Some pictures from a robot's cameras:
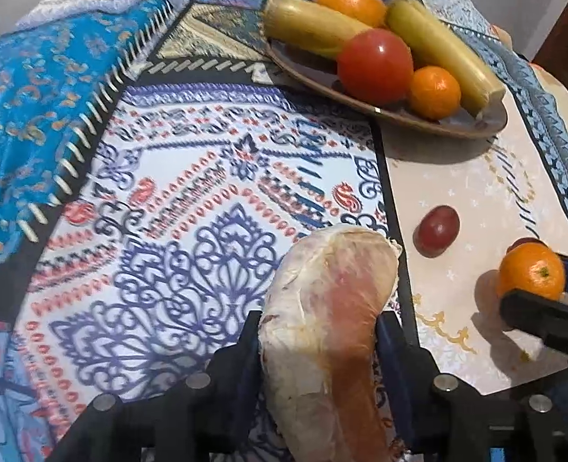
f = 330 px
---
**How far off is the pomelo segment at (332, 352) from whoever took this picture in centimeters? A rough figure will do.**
Close to 10 cm.

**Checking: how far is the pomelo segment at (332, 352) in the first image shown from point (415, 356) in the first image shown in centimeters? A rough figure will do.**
Just about 3 cm.

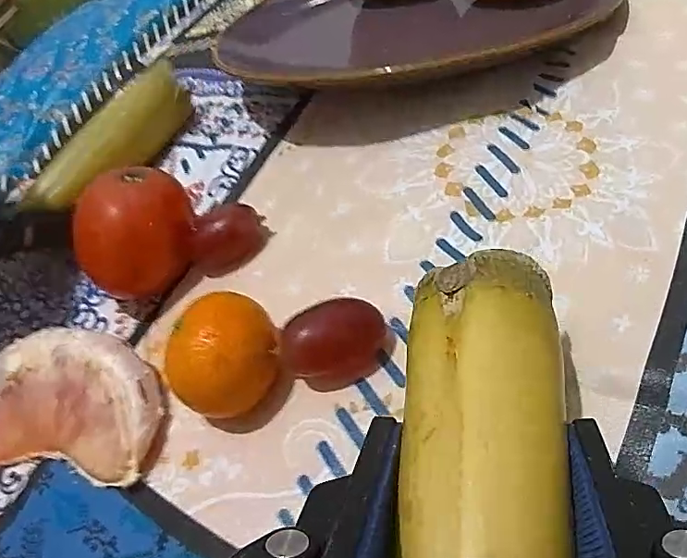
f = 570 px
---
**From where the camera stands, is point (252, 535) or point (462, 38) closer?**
The nearer one is point (252, 535).

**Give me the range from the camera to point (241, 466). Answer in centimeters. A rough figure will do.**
Estimated at 15 cm.

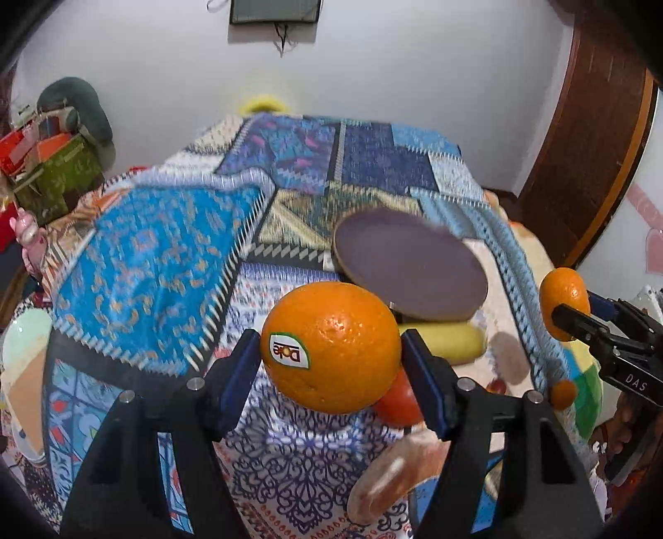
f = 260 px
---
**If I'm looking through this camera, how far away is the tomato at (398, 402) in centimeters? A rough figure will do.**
Roughly 15 cm.

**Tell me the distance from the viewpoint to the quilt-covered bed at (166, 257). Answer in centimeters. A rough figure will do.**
22 cm, roughly.

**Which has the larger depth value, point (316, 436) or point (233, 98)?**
Point (233, 98).

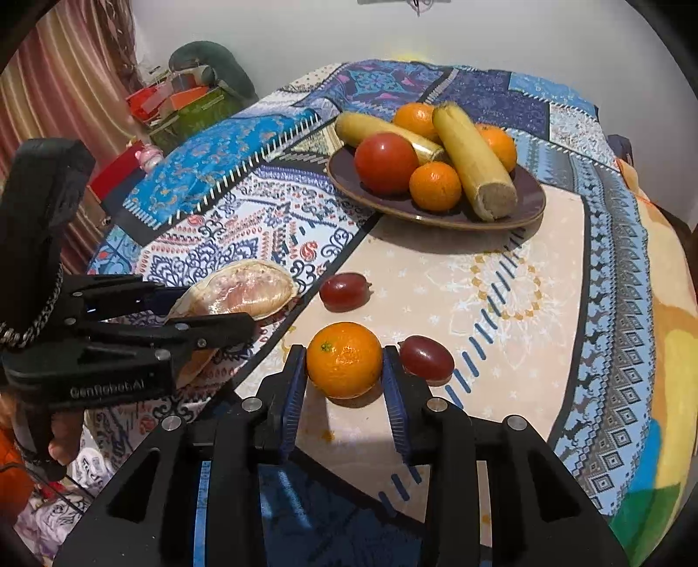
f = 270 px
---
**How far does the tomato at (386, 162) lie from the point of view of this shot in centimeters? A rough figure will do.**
Depth: 18 cm.

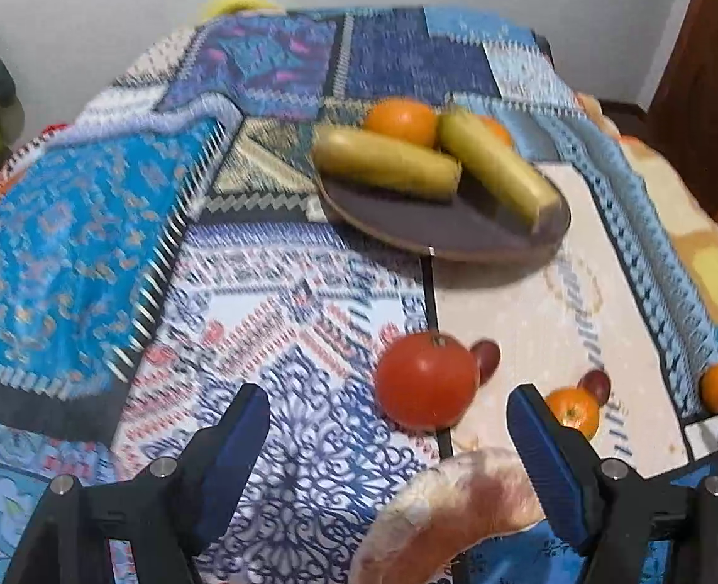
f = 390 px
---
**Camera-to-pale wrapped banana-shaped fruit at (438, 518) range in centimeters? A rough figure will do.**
About 14 cm from the camera.

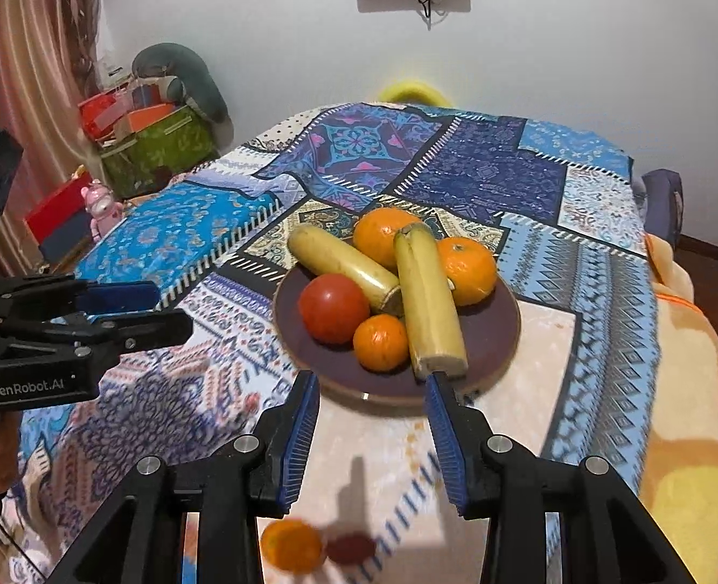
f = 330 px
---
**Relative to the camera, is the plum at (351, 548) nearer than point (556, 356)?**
yes

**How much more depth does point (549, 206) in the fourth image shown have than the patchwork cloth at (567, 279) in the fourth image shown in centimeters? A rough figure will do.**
Looks like 4 cm.

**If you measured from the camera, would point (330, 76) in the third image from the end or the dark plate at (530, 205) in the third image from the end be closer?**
Should be the dark plate at (530, 205) in the third image from the end.

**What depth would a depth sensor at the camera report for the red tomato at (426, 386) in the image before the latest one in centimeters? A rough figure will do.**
The red tomato at (426, 386) in the image before the latest one sits about 16 cm away.

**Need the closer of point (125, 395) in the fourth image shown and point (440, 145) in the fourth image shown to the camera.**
Point (125, 395) in the fourth image shown is in front.

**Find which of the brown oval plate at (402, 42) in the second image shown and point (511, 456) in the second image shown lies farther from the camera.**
I'd go with the brown oval plate at (402, 42) in the second image shown.

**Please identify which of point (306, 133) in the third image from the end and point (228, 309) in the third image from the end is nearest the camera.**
The nearer one is point (228, 309) in the third image from the end.

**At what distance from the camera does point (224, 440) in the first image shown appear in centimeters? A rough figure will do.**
Looks like 7 cm.

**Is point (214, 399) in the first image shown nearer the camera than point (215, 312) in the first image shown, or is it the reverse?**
Pretty sure it's point (214, 399) in the first image shown.

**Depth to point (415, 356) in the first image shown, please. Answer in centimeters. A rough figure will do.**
I'd estimate 9 cm.

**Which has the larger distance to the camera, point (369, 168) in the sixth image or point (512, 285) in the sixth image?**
Farther: point (369, 168) in the sixth image

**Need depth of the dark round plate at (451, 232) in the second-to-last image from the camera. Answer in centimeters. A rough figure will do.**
It's 26 cm away.

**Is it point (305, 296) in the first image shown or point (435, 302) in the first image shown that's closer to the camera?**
Point (305, 296) in the first image shown is the nearer one.

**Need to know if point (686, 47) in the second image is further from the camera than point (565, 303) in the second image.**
yes

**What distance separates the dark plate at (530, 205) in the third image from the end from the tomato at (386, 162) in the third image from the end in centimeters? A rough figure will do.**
It comes to 12 cm.

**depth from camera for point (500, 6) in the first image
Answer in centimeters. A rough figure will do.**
Estimated at 121 cm.

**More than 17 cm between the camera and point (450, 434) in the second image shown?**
no

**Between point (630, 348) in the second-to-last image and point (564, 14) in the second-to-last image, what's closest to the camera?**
It's point (630, 348) in the second-to-last image.

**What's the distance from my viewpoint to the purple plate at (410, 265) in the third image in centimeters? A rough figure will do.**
Its depth is about 30 cm.

